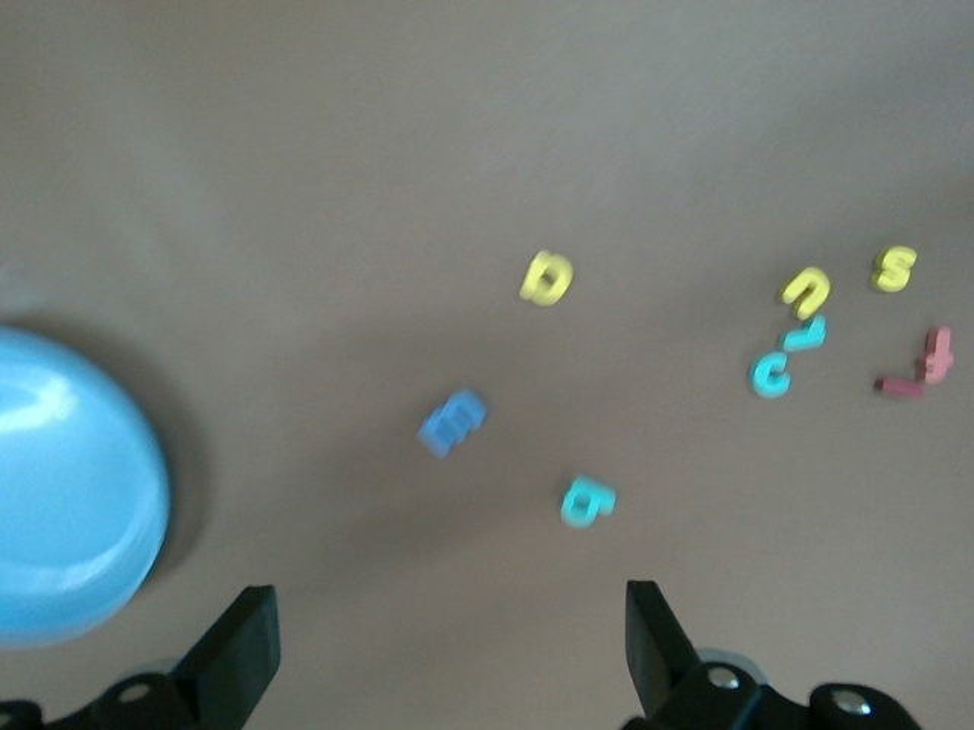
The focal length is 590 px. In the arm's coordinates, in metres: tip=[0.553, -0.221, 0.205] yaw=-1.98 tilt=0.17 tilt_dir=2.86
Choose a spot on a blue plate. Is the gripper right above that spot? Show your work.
Blue plate: pixel (82, 464)
Spot straight below the gripper: (467, 387)
Error right in the image ≈ -0.243 m
Error up in the image ≈ -0.043 m
Image right, in the arm's axes = (cos(yaw), sin(yaw)) = (cos(-1.98), sin(-1.98)) = (-0.398, -0.917)
Image up, in the arm's axes = (-sin(yaw), cos(yaw)) = (0.917, -0.398)
Move = error right × image right + error up × image up = -0.243 × (-0.398, -0.917) + (-0.043) × (0.917, -0.398) = (0.057, 0.240) m
Goal = tip + move = (0.553, -0.221) + (0.057, 0.240) = (0.610, 0.019) m
Length of the move = √(0.057² + 0.240²) = 0.247 m
Lined up (within 0.02 m)? 0.247 ≥ 0.02, so no
